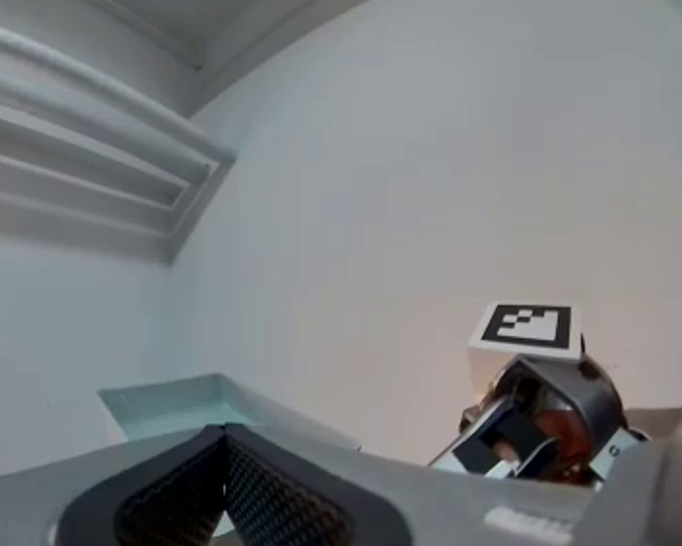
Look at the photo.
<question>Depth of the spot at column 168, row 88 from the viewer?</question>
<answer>The depth is 1567 mm.</answer>
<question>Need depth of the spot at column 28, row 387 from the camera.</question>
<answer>643 mm.</answer>
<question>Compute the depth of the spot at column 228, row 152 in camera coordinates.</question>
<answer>Estimated at 1311 mm.</answer>
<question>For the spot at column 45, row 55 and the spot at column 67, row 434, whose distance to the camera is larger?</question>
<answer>I think the spot at column 67, row 434.</answer>
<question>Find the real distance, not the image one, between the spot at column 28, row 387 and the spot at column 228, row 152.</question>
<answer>About 1404 mm, straight-line.</answer>
